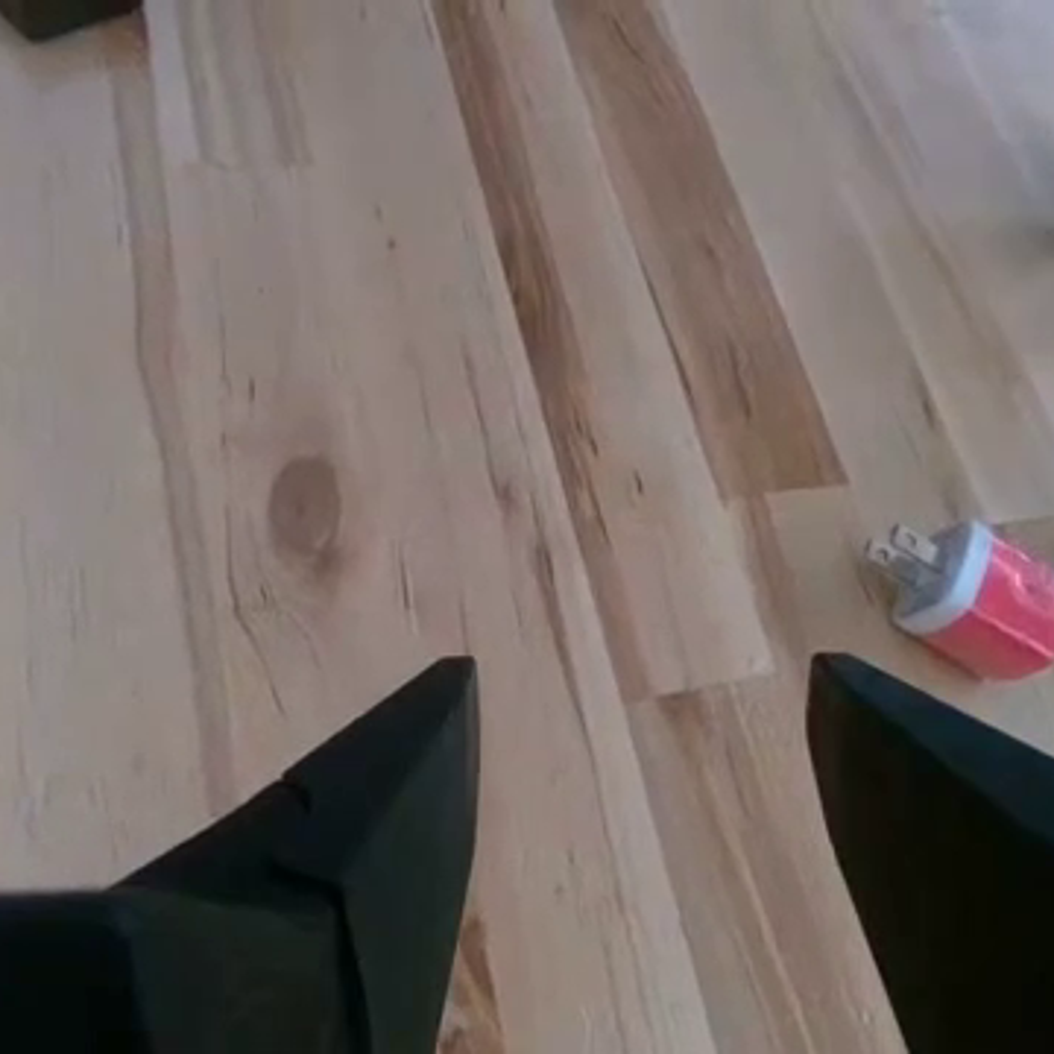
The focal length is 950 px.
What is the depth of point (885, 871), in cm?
8.6
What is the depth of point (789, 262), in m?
0.309
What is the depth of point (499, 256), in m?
0.275
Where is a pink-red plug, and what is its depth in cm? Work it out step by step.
Position in the image: (985, 598)
Edges: (932, 651), (1007, 539)
Size in pixels = √((1007 - 932)² + (651 - 539)²) = 135 px
Real size ≈ 3.5 cm
Distance = focal length · real size / size in pixels = 950 · 3.5 / 135 = 24.6 cm
